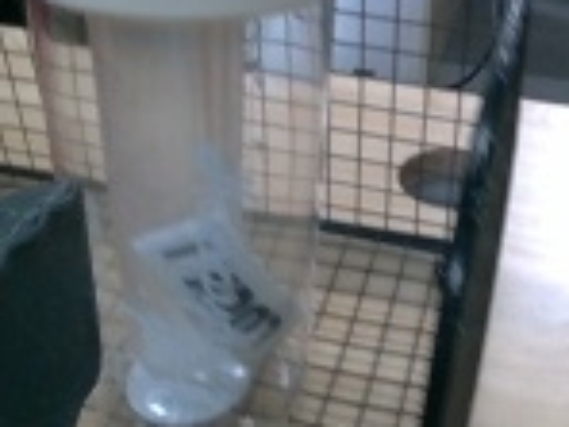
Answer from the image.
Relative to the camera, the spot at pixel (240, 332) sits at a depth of 23.8 centimetres.
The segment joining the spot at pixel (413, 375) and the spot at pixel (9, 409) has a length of 23.2 centimetres.
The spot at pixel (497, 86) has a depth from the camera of 14.0 centimetres.
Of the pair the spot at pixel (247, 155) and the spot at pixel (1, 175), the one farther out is the spot at pixel (1, 175).
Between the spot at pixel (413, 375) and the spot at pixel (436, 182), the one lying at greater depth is the spot at pixel (436, 182).
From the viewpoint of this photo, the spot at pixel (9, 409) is 8.0 centimetres away.
